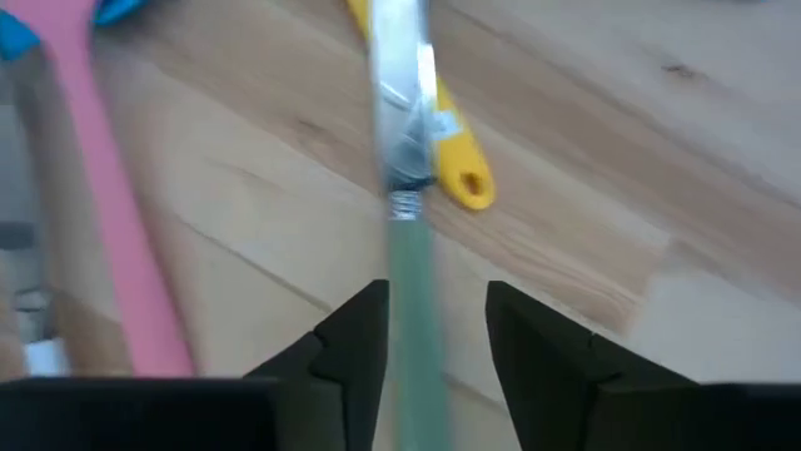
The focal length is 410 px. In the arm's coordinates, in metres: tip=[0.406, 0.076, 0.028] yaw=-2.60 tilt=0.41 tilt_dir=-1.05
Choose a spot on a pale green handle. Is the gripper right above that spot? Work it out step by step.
Pale green handle: at (413, 312)
Where the gripper would land: (428, 283)
Offset right in the picture ≈ -0.005 m
Offset up in the picture ≈ -0.010 m
Picture right, in the arm's axes = (cos(yaw), sin(yaw)) = (cos(-2.60), sin(-2.60)) = (-0.857, -0.516)
Picture up, in the arm's axes = (-sin(yaw), cos(yaw)) = (0.516, -0.857)
Move = offset right × picture right + offset up × picture up = -0.005 × (-0.857, -0.516) + (-0.010) × (0.516, -0.857) = (-0.001, 0.011) m
New position = tip + move = (0.406, 0.076) + (-0.001, 0.011) = (0.405, 0.087) m
Length of the move = √((-0.001)² + 0.011²) = 0.011 m
Lined up (within 0.02 m)? 0.011 < 0.02, so yes
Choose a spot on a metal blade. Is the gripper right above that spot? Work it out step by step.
Metal blade: at (403, 75)
Where the gripper would land: (428, 283)
Offset right in the picture ≈ -0.009 m
Offset up in the picture ≈ 0.074 m
Picture right, in the arm's axes = (cos(yaw), sin(yaw)) = (cos(-2.60), sin(-2.60)) = (-0.857, -0.516)
Picture up, in the arm's axes = (-sin(yaw), cos(yaw)) = (0.516, -0.857)
Move = offset right × picture right + offset up × picture up = -0.009 × (-0.857, -0.516) + 0.074 × (0.516, -0.857) = (0.046, -0.059) m
New position = tip + move = (0.406, 0.076) + (0.046, -0.059) = (0.452, 0.017) m
Length of the move = √(0.046² + (-0.059)²) = 0.075 m
Lined up (within 0.02 m)? 0.075 ≥ 0.02, so no
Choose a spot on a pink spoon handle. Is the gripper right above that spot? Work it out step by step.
Pink spoon handle: at (108, 214)
Where the gripper would land: (428, 283)
Offset right in the picture ≈ -0.112 m
Offset up in the picture ≈ 0.024 m
Picture right, in the arm's axes = (cos(yaw), sin(yaw)) = (cos(-2.60), sin(-2.60)) = (-0.857, -0.516)
Picture up, in the arm's axes = (-sin(yaw), cos(yaw)) = (0.516, -0.857)
Move = offset right × picture right + offset up × picture up = -0.112 × (-0.857, -0.516) + 0.024 × (0.516, -0.857) = (0.108, 0.037) m
New position = tip + move = (0.406, 0.076) + (0.108, 0.037) = (0.514, 0.113) m
Length of the move = √(0.108² + 0.037²) = 0.114 m
Lined up (within 0.02 m)? 0.114 ≥ 0.02, so no
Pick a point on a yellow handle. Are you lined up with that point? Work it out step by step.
Yellow handle: at (457, 169)
Where the gripper would land: (428, 283)
Offset right in the picture ≈ 0.010 m
Offset up in the picture ≈ 0.040 m
Picture right, in the arm's axes = (cos(yaw), sin(yaw)) = (cos(-2.60), sin(-2.60)) = (-0.857, -0.516)
Picture up, in the arm's axes = (-sin(yaw), cos(yaw)) = (0.516, -0.857)
Move = offset right × picture right + offset up × picture up = 0.010 × (-0.857, -0.516) + 0.040 × (0.516, -0.857) = (0.012, -0.039) m
New position = tip + move = (0.406, 0.076) + (0.012, -0.039) = (0.418, 0.037) m
Length of the move = √(0.012² + (-0.039)²) = 0.041 m
Lined up (within 0.02 m)? 0.041 ≥ 0.02, so no
